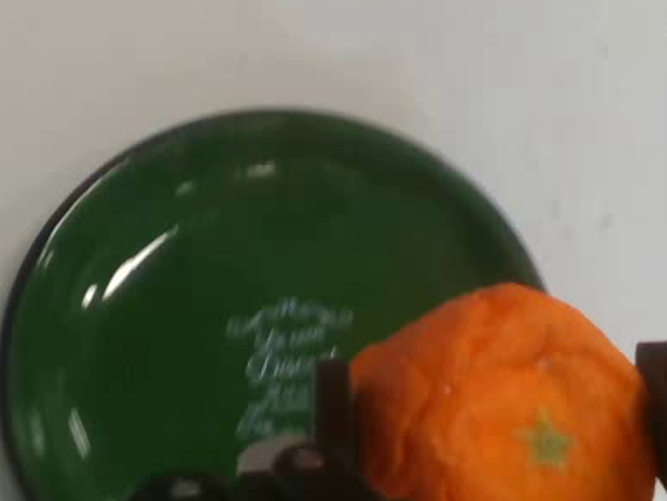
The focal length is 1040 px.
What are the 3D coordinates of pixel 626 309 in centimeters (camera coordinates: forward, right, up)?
(47.3, 13.0, -2.6)

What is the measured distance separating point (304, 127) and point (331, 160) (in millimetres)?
20

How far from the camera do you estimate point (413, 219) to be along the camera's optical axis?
461mm

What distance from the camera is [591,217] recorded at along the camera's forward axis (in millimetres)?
487

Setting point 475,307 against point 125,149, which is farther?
point 125,149

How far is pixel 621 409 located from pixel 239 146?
11.86 inches

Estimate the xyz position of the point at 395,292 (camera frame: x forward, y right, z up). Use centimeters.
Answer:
(45.8, 2.7, -1.8)

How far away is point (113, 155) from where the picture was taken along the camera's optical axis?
18.48 inches

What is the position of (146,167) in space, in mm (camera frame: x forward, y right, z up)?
(438, -79, 35)

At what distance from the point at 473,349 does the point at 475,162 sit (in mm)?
328

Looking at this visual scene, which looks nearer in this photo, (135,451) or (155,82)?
(135,451)

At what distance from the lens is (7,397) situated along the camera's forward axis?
396 millimetres

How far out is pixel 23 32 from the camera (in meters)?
0.48

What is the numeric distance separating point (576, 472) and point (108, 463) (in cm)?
28.8

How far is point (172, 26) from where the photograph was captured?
0.50 m

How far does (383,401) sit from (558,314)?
1.36 inches

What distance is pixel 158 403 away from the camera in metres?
0.43

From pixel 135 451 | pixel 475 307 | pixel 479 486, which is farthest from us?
pixel 135 451

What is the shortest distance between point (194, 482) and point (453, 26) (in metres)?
0.41

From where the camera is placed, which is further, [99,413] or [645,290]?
[645,290]

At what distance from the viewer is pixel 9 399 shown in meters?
0.40

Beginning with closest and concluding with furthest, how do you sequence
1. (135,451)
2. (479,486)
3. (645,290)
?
1. (479,486)
2. (135,451)
3. (645,290)

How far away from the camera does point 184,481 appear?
133 mm
